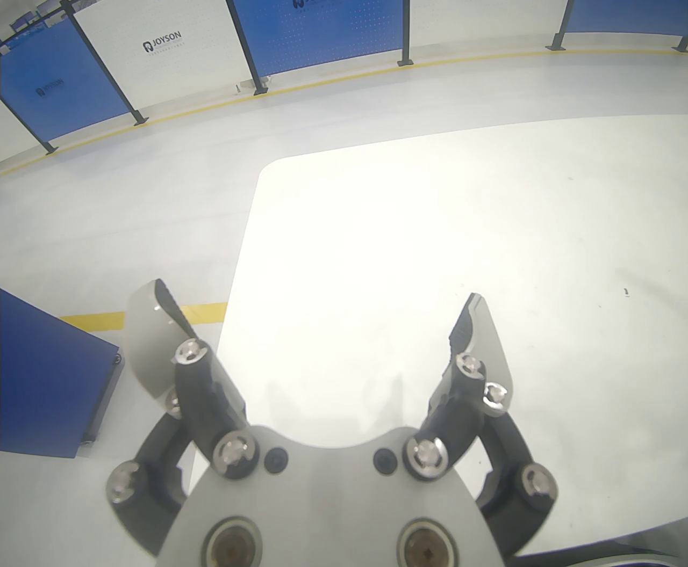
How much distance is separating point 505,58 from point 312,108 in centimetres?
191.6

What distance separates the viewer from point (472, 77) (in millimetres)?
2118

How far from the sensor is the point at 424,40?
2318 mm

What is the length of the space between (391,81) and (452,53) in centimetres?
79.0

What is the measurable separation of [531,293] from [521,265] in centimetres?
4.1

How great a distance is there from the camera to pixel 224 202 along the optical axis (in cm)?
168.9

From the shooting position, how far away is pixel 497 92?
74.89 inches

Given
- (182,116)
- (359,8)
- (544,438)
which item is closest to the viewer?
(544,438)

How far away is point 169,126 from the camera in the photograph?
259.9 centimetres

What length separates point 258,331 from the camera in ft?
1.05

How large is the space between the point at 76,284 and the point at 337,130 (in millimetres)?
2047

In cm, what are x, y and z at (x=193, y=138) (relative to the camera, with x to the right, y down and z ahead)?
(-129.7, -133.4, 231.1)

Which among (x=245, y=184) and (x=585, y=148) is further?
(x=245, y=184)

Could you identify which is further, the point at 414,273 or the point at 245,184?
the point at 245,184

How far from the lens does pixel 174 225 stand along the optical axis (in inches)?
64.71

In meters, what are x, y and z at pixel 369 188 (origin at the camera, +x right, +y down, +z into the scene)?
(0.060, -0.161, 0.439)

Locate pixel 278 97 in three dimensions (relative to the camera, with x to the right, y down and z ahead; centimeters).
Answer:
(-55.4, -184.8, 250.4)

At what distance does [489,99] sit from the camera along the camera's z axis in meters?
1.87

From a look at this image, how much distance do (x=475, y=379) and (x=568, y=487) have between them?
0.757ft

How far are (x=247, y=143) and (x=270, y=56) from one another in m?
1.18

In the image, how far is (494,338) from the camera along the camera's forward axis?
0.09m

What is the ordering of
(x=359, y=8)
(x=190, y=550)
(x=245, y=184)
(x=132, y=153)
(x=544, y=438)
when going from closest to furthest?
(x=190, y=550) < (x=544, y=438) < (x=245, y=184) < (x=359, y=8) < (x=132, y=153)

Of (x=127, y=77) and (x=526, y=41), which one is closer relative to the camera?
(x=526, y=41)
